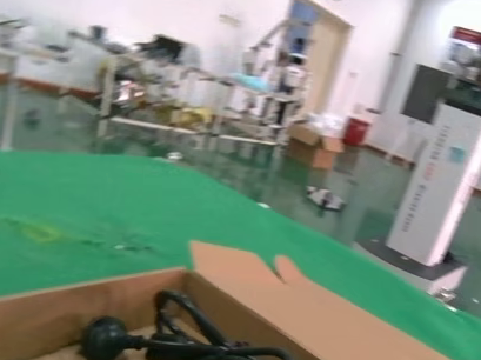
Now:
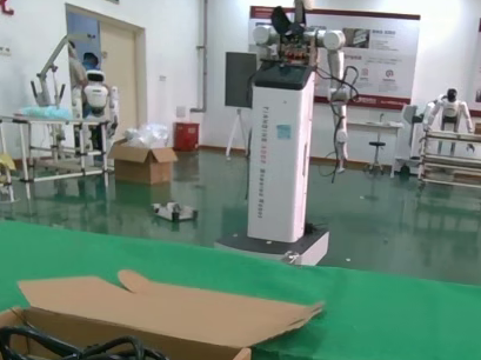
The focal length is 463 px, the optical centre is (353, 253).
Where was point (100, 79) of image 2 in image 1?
[301, 63]
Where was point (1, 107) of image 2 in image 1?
[216, 68]
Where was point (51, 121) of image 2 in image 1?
[249, 89]
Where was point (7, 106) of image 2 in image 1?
[221, 68]
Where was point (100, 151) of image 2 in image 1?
[279, 125]
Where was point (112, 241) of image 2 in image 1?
[275, 220]
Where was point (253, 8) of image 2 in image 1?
[457, 29]
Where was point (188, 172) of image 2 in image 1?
[346, 165]
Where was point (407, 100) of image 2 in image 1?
out of view
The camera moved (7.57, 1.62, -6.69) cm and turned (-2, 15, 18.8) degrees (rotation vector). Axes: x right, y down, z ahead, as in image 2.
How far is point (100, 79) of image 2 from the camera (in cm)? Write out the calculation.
Match in image 1: (301, 63)
Lens distortion: small
Without the rotation = (301, 63) rotated by (2, -15, -18.8) degrees = (102, 77)
Disparity in x = 102 - 100 = 2 px, too small to triangulate
Depth ≈ 528.5 cm
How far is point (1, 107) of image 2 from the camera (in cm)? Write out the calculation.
Match in image 1: (216, 68)
Lens distortion: too large to triangulate
Depth ≈ 472.0 cm
